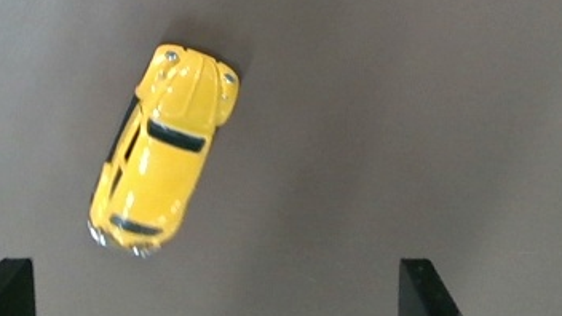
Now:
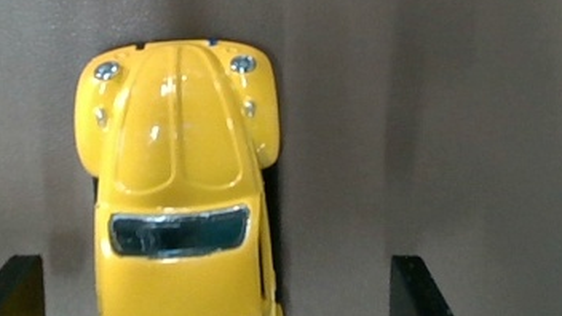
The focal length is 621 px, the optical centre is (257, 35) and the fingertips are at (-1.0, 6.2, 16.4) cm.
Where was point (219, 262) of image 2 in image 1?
[186, 156]
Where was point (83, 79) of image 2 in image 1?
[157, 53]
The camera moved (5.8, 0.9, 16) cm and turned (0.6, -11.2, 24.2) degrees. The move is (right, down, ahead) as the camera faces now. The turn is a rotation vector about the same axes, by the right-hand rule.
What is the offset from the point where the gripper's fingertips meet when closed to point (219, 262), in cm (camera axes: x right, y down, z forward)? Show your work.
Same point in image 1: (186, 156)
Lens distortion: small
Corrected for the turn = (186, 156) rotated by (-0.6, 11.2, -24.2) degrees = (362, 156)
Parallax in x = 362 - 219 = 143 px
Pixels from centre = 362 - 257 = 105 px
Depth = (focal length * move right - pixels from centre * move ahead) / parallax = (621 * 5.8 - 105 * 16) / 143 = (3601.8 - 1680) / 143 = 1921.8 / 143 = 13.4 cm
Right of the camera = (x - centre x) * depth / focal length = (219 - 257) * 13.4 / 621 = -0.8 cm
Down from the camera = (y - centre y) * depth / focal length = (262 - 35) * 13.4 / 621 = 4.9 cm
From the fingertips = (right, down, depth) - fingertips = (-0.8, 4.9, 13.4) - (-1.0, 6.2, 16.4) = (0.2, -1.3, -3.0) cm
Between the fingers? maybe
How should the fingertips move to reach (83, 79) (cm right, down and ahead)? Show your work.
Same point in image 1: (157, 53)
Lens distortion: small
Corrected for the turn = (157, 53) rotated by (-0.6, 11.2, -24.2) degrees = (293, 73)
Parallax in x = 293 - 83 = 210 px
Pixels from centre = 293 - 257 = 36 px
Depth = (focal length * move right - pixels from centre * move ahead) / parallax = (621 * 5.8 - 36 * 16) / 210 = (3601.8 - 576) / 210 = 3025.8 / 210 = 14.4 cm
Right of the camera = (x - centre x) * depth / focal length = (83 - 257) * 14.4 / 621 = -4.0 cm
Down from the camera = (y - centre y) * depth / focal length = (79 - 35) * 14.4 / 621 = 1.0 cm
From the fingertips = (right, down, depth) - fingertips = (-4.0, 1.0, 14.4) - (-1.0, 6.2, 16.4) = (-3.0, -5.2, -2.0) cm
Between the fingers? no
